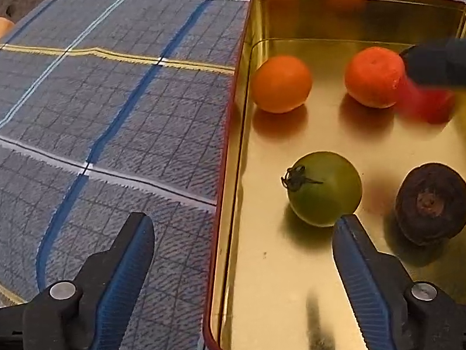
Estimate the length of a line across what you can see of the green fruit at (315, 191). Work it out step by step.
True span ≈ 3.5 cm
Endpoints: (291, 207), (354, 168)
Span in pixels = sqrt((354 - 291)^2 + (207 - 168)^2) = 74 px
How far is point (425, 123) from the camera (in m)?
0.214
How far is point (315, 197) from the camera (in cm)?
15.2
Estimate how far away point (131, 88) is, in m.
0.257
